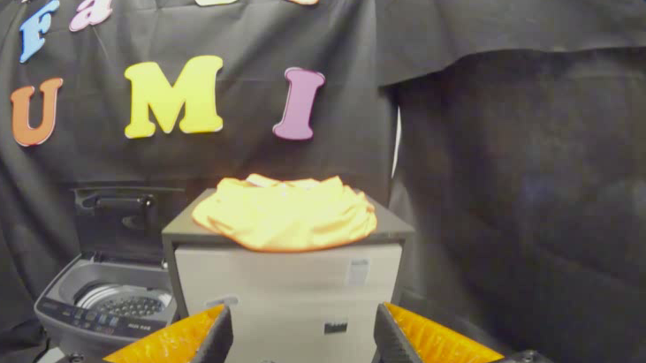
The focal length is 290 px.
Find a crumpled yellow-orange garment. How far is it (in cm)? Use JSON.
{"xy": [286, 212], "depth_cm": 41.6}
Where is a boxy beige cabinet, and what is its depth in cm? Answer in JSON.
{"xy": [291, 336], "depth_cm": 46.2}
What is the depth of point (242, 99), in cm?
90.4
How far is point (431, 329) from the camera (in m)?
0.111
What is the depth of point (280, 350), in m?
0.473
